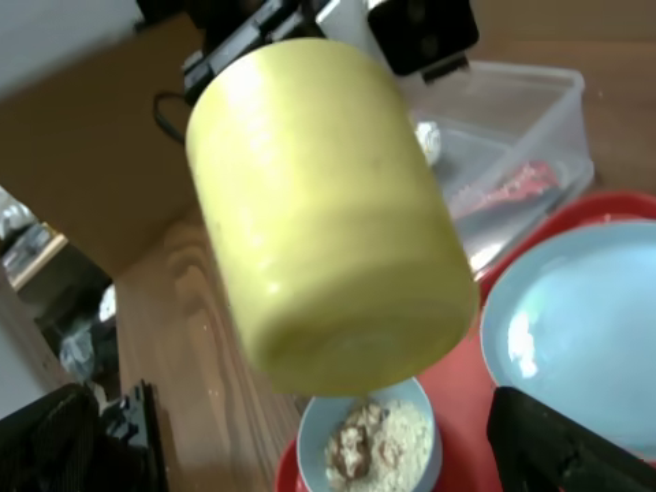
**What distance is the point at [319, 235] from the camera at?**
4 inches

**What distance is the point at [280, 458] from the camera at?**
17 inches

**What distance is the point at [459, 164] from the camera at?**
22 inches

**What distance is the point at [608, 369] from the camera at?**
13 inches

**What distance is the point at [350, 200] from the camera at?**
4 inches

